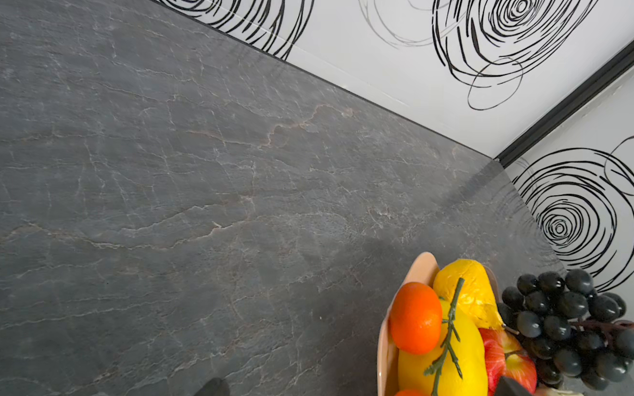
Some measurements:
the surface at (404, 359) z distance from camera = 20.3 centimeters
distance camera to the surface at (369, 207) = 37.8 centimeters
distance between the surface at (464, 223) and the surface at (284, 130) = 30.6 centimeters
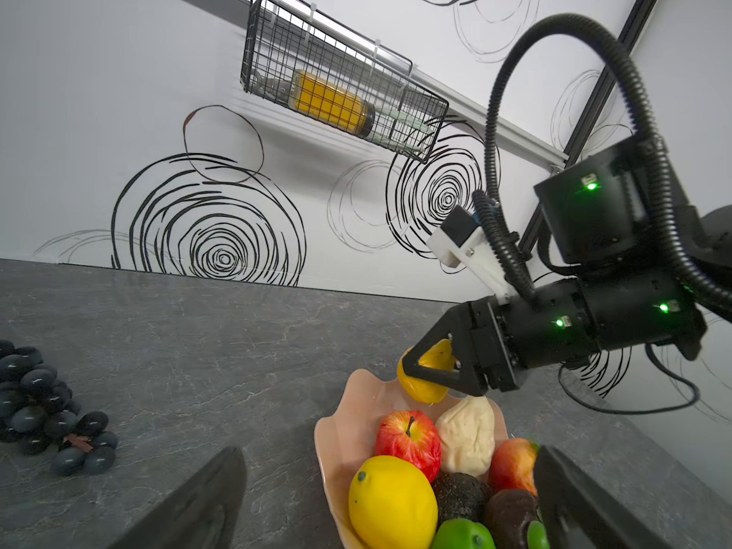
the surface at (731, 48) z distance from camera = 55.6 centimeters
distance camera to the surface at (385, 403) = 37.7 centimeters
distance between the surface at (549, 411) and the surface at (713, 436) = 30.8 centimeters
